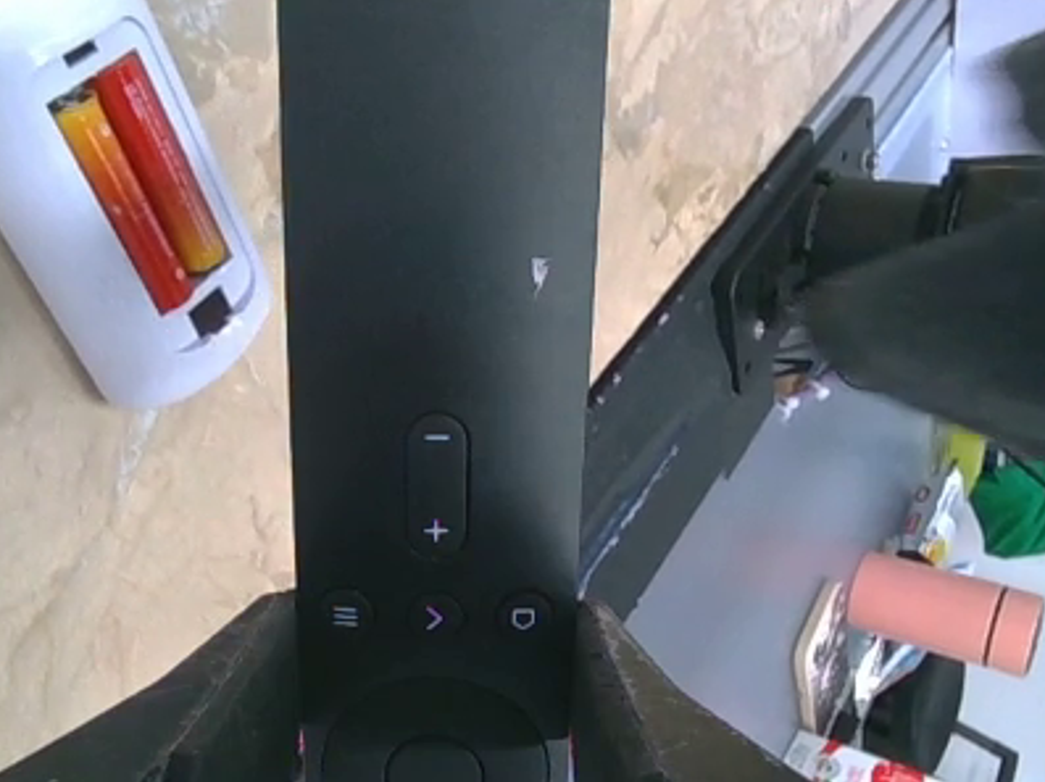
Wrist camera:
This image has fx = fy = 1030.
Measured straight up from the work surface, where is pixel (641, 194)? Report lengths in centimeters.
Relative to the work surface, the height of pixel (641, 194) is 0.0 centimetres.

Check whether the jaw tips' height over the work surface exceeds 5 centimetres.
Yes.

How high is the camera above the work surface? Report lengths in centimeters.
The lens's height over the work surface is 18.8 centimetres.

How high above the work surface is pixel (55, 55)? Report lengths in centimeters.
Relative to the work surface, the height of pixel (55, 55) is 2.2 centimetres.

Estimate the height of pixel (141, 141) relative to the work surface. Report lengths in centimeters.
Measured up from the work surface, pixel (141, 141) is at 2.2 centimetres.

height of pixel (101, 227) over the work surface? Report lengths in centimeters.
Pixel (101, 227) is 1.9 centimetres above the work surface.

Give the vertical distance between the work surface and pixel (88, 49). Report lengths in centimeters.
Relative to the work surface, the height of pixel (88, 49) is 2.2 centimetres.

